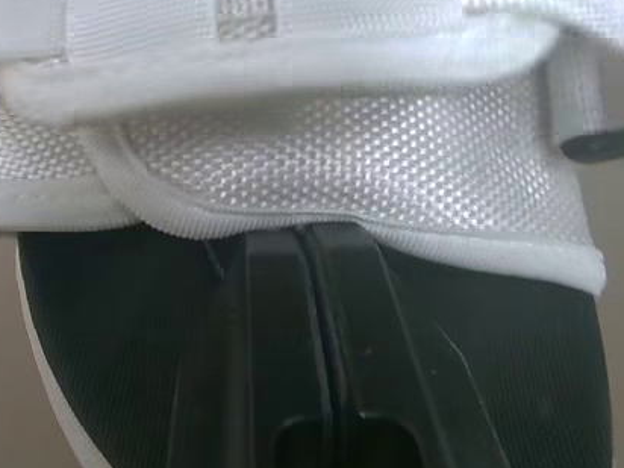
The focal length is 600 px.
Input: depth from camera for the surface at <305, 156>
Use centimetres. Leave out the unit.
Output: 8.7
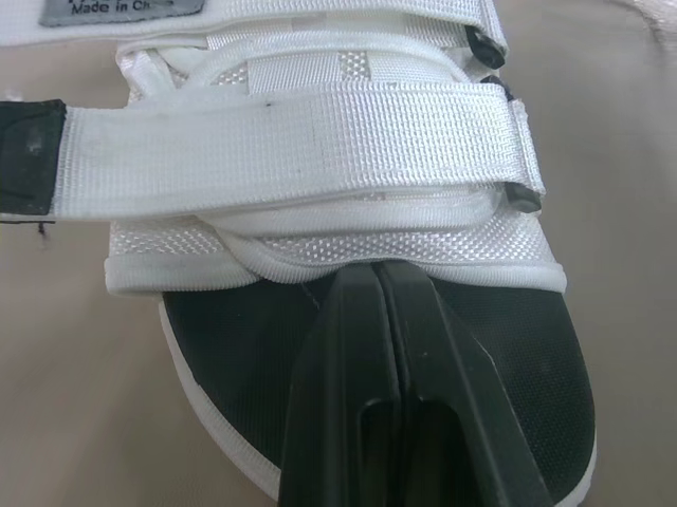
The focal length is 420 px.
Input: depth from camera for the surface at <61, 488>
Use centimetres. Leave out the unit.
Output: 8.4
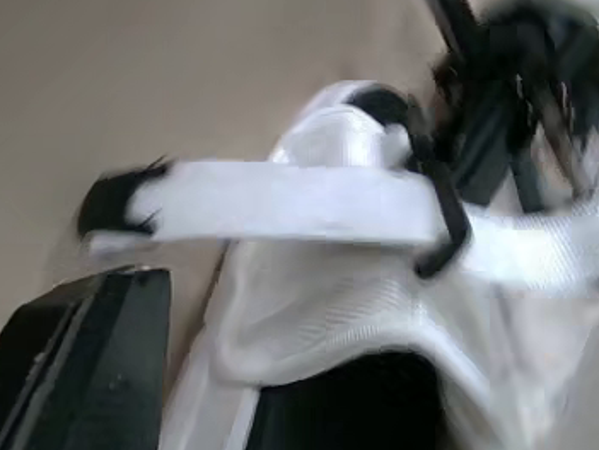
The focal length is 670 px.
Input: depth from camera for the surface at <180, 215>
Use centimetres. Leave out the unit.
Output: 13.5
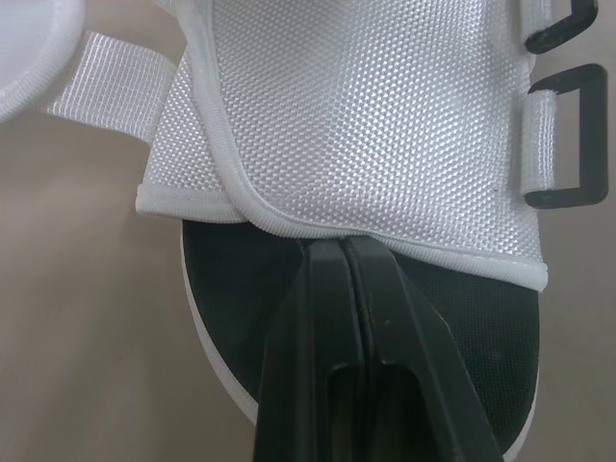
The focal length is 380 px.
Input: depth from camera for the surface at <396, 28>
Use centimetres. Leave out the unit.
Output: 10.4
